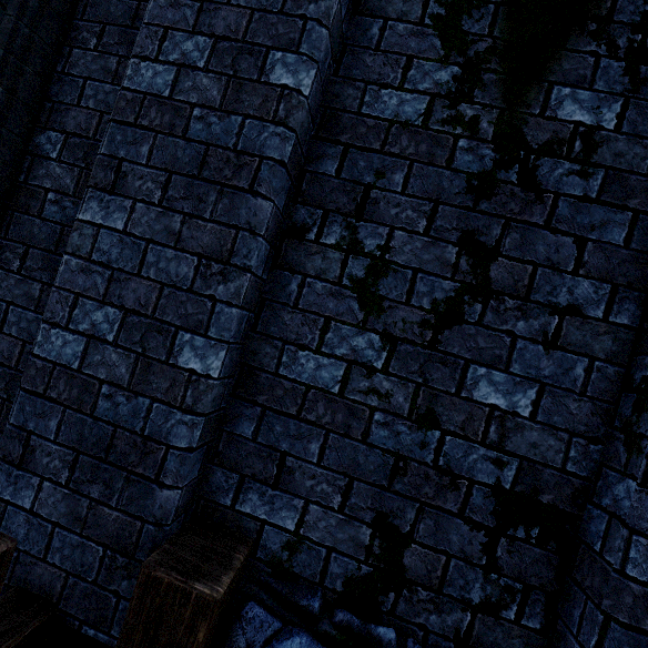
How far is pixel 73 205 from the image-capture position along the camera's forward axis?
2204mm

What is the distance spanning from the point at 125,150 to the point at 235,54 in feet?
2.47

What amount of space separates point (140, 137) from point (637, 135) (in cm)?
257

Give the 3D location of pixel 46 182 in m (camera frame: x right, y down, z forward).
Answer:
(-1.76, -0.89, 2.24)

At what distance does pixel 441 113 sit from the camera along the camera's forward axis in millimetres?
1976

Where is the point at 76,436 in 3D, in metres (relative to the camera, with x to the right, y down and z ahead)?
(-1.25, 0.57, 1.77)

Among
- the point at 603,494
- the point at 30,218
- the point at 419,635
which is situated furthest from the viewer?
the point at 30,218

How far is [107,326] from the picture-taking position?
1799 millimetres

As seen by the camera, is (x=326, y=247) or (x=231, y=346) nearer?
(x=231, y=346)

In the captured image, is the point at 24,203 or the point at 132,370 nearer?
the point at 132,370

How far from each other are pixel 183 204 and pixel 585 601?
8.60ft

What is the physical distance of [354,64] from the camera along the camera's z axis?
6.76 ft

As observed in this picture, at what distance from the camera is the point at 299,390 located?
6.39 ft

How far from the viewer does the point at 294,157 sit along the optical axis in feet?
6.20

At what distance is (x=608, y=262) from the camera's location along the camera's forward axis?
5.94 feet

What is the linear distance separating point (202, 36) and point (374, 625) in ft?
10.3

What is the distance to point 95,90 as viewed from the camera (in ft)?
7.38

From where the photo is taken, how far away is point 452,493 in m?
1.81

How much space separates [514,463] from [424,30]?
7.87 feet

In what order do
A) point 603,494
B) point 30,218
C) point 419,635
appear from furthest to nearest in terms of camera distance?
1. point 30,218
2. point 419,635
3. point 603,494

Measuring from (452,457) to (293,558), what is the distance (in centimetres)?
100

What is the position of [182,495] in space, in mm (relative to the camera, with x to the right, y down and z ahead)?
(-710, 862, 1767)

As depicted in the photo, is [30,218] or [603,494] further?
[30,218]
